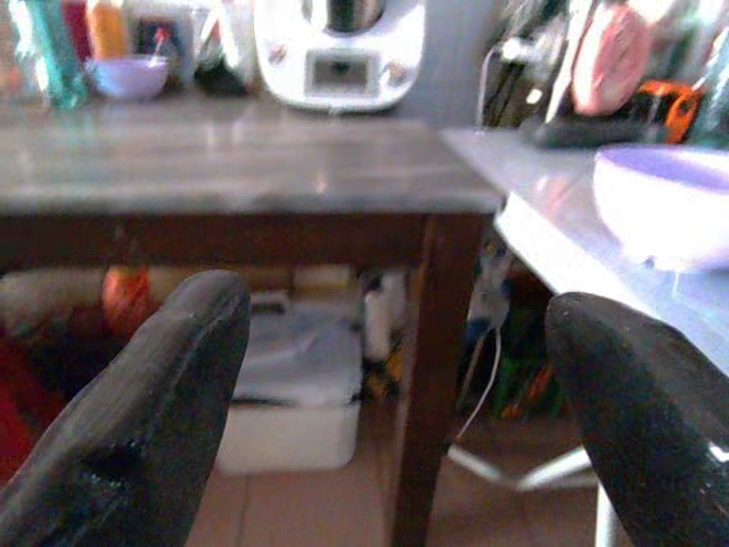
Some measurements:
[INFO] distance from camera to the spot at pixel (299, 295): 40.2 inches.
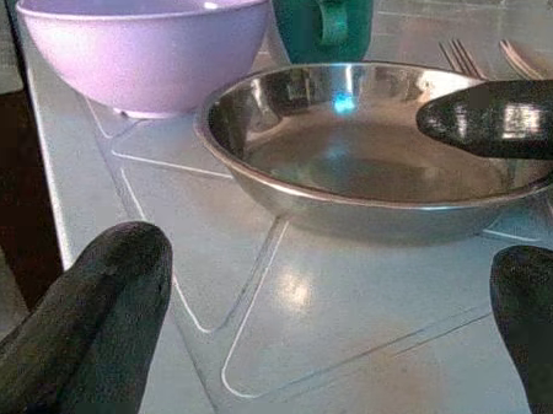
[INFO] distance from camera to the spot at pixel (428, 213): 6.3 inches.
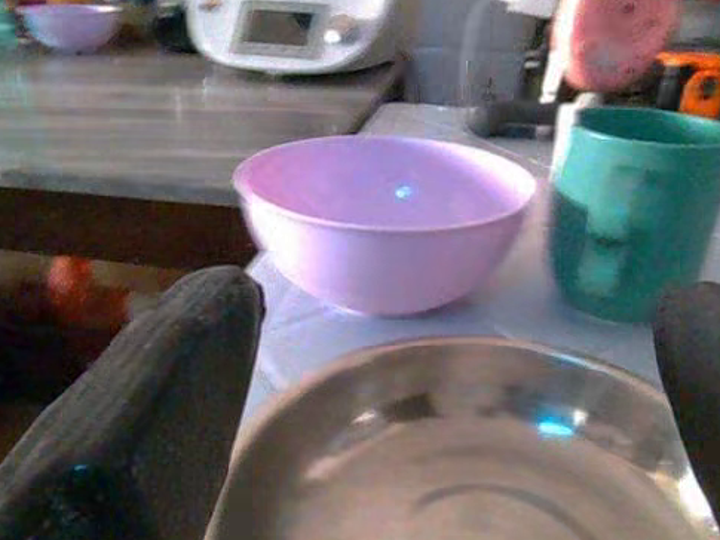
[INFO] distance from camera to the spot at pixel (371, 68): 34.9 inches.
